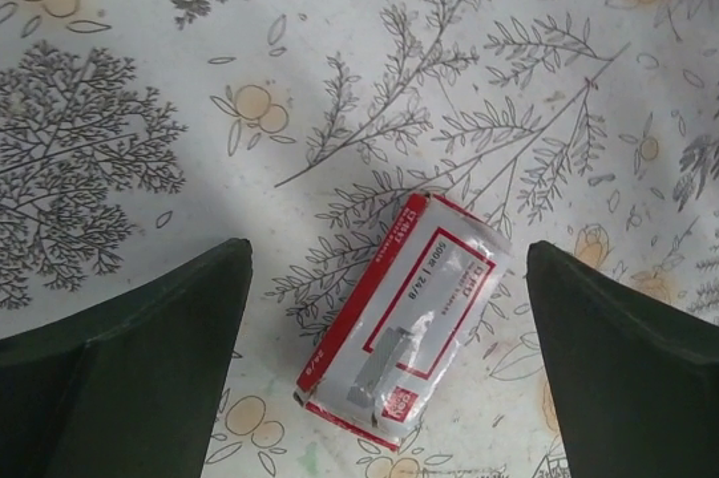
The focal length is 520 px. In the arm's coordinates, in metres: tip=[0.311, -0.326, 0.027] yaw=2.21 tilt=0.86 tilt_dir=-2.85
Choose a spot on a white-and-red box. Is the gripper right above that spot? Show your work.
White-and-red box: pixel (415, 307)
Where the gripper would land: (376, 244)
Error right in the picture: about 0.011 m
Error up in the picture: about -0.019 m
Picture right, in the arm's axes = (cos(yaw), sin(yaw)) = (cos(2.21), sin(2.21)) = (-0.597, 0.803)
Picture up, in the arm's axes = (-sin(yaw), cos(yaw)) = (-0.803, -0.597)
Move = error right * picture right + error up * picture up = 0.011 * (-0.597, 0.803) + (-0.019) * (-0.803, -0.597) = (0.009, 0.020) m
Target = tip + move = (0.311, -0.326) + (0.009, 0.020) = (0.320, -0.306) m
Distance to move = sqrt(0.009^2 + 0.020^2) = 0.022 m
Lined up (within 0.02 m)? 0.022 >= 0.02, so no
